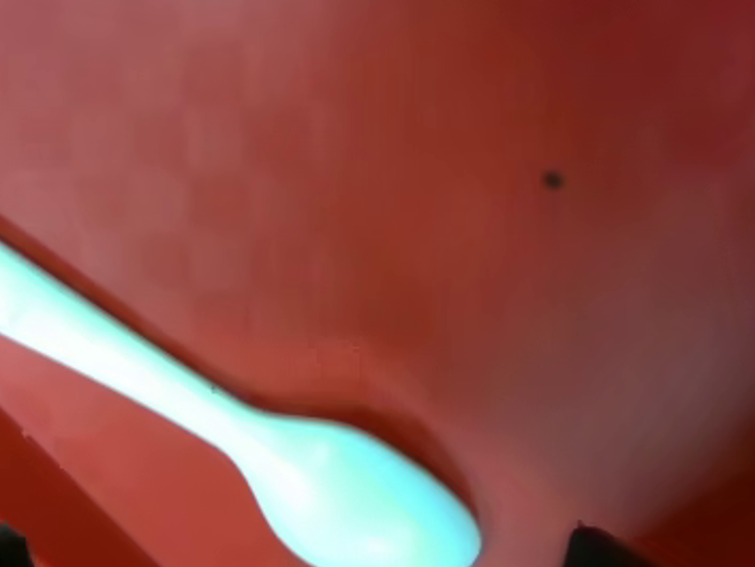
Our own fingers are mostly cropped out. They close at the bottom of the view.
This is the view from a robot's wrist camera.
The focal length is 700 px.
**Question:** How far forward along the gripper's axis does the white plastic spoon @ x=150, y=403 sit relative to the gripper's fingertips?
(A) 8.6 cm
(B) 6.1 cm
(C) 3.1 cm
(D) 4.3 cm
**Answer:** (B) 6.1 cm

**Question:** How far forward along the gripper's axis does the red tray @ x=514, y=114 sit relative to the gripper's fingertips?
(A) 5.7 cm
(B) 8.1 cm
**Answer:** (A) 5.7 cm

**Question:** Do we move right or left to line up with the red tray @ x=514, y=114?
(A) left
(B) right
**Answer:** (B) right

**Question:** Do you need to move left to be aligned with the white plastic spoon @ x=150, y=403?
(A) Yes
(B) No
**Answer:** (A) Yes

